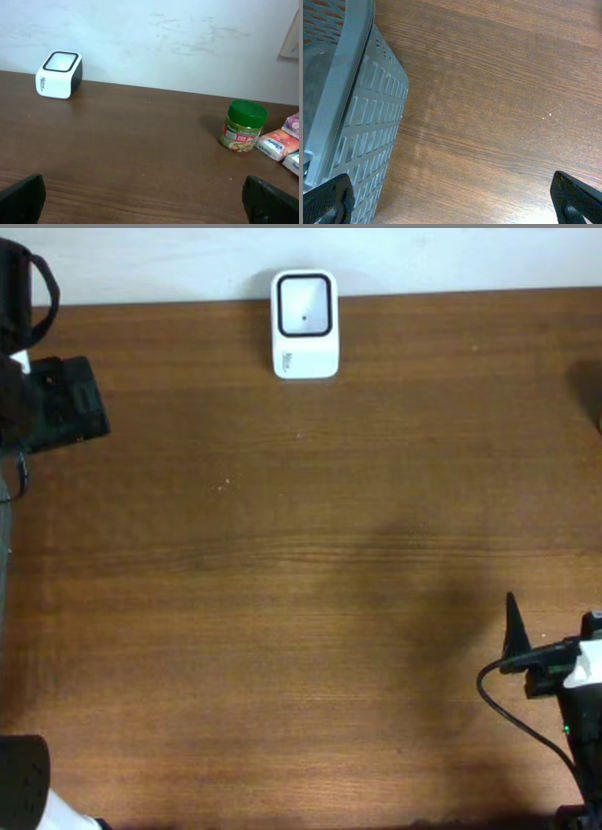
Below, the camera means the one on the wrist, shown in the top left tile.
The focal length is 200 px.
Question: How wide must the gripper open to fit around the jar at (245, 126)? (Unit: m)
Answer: 0.064 m

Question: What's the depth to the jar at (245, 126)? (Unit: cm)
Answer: 36.0 cm

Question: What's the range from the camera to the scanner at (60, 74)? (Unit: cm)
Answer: 49.0 cm

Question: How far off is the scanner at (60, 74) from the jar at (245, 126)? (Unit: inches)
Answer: 16.6 in

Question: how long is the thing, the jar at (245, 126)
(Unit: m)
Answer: 0.099 m

